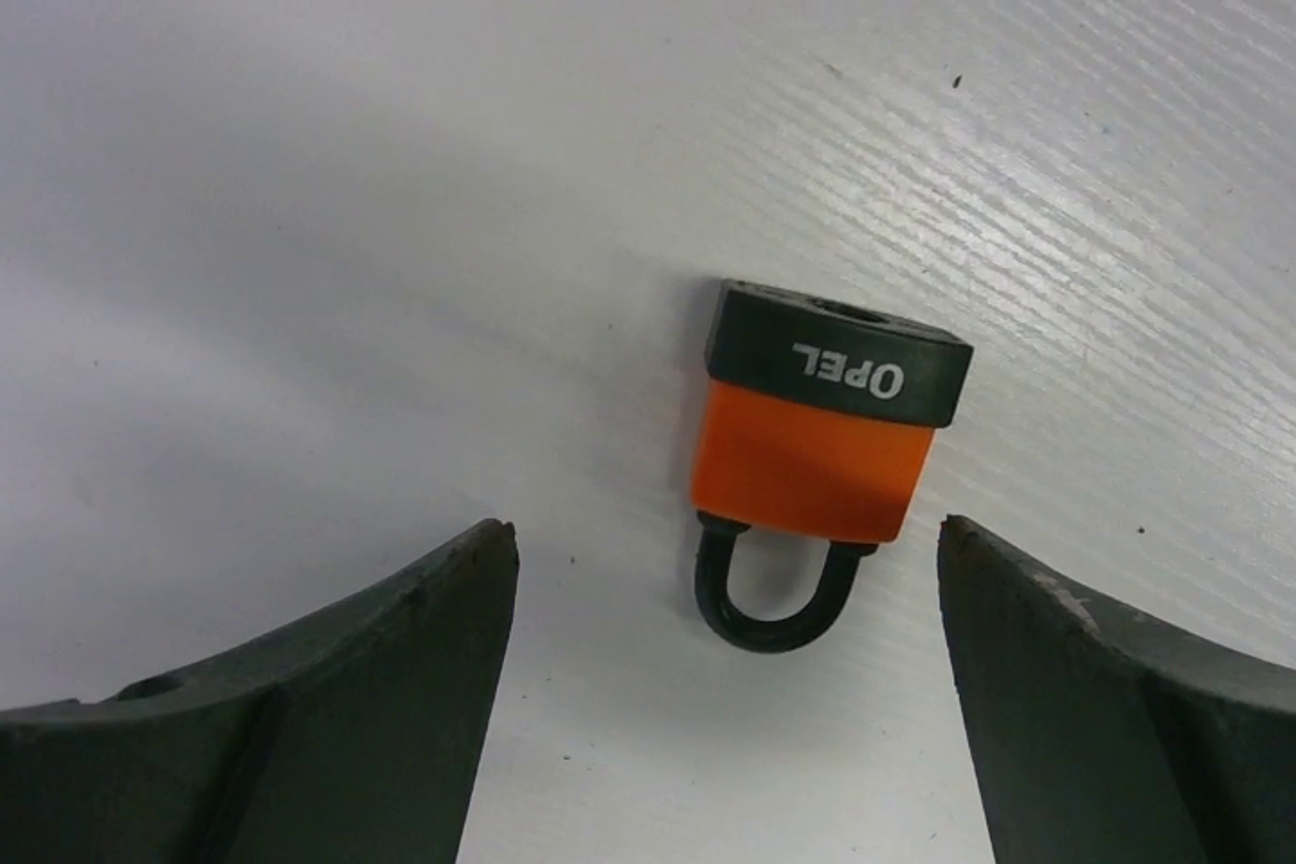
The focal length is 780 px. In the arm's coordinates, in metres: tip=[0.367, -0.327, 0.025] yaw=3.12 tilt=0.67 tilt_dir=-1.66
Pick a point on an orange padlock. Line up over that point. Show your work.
Orange padlock: at (821, 450)
Spot straight below the gripper: (725, 531)
Gap right in the image ~ 0.017 m
Gap up in the image ~ 0.018 m
Image right, in the arm's axes = (cos(yaw), sin(yaw)) = (cos(3.12), sin(3.12)) = (-1.000, 0.022)
Image up, in the arm's axes = (-sin(yaw), cos(yaw)) = (-0.022, -1.000)
Move = gap right * image right + gap up * image up = 0.017 * (-1.000, 0.022) + 0.018 * (-0.022, -1.000) = (-0.017, -0.018) m
New position = tip + move = (0.367, -0.327) + (-0.017, -0.018) = (0.350, -0.345) m
Length of the move = sqrt((-0.017)**2 + (-0.018)**2) = 0.025 m
Lined up before moving (within 0.02 m)? 0.025 >= 0.02, so no
